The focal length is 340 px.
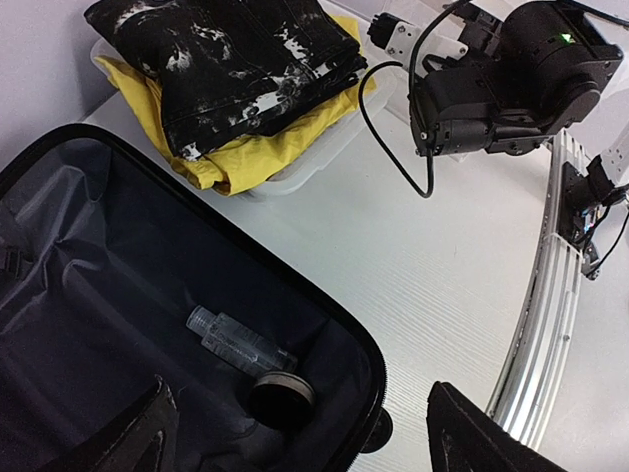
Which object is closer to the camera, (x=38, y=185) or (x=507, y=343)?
(x=38, y=185)

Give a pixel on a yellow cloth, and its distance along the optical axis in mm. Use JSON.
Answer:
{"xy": [264, 151], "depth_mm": 311}

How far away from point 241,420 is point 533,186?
61.2 centimetres

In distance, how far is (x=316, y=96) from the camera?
341 millimetres

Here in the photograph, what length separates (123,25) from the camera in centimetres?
24.9

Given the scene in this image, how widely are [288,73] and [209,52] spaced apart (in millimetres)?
81

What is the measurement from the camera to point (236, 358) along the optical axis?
0.314m

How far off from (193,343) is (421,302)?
276 mm

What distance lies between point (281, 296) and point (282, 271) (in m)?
0.033

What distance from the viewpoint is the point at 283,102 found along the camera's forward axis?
0.308 metres

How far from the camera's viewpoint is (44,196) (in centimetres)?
28.0

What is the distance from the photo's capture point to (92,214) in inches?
13.26

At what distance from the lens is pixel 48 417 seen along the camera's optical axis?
24.6cm

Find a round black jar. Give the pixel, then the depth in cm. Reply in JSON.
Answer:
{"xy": [282, 396], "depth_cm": 28.4}

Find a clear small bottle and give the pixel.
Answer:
(236, 341)

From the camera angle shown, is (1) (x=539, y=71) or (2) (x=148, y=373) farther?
(2) (x=148, y=373)

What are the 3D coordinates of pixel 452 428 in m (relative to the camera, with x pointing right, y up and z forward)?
(0.038, -0.052, 0.076)

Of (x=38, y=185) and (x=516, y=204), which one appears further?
(x=516, y=204)

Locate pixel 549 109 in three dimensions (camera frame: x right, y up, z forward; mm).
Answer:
(176, 93, 199)

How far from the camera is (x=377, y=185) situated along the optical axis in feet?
1.510
